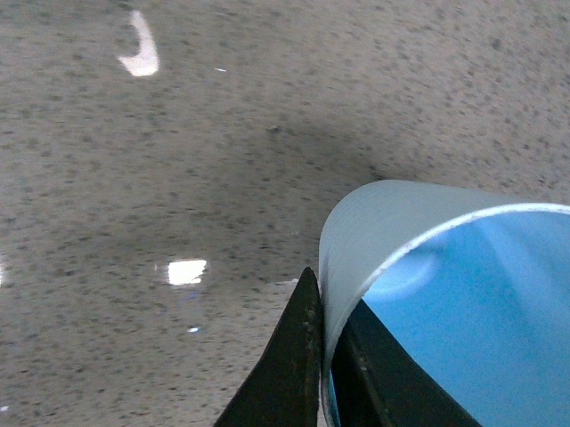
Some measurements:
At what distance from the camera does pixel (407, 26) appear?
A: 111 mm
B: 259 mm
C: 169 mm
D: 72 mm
C
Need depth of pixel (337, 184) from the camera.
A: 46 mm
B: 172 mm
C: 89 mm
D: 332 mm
B
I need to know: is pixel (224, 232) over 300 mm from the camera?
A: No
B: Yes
A
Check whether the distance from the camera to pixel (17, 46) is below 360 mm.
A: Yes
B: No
A
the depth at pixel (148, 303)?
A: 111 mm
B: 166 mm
B
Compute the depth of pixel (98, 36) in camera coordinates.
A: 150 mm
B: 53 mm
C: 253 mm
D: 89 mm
A
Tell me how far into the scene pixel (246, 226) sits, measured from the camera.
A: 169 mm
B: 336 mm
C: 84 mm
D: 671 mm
A
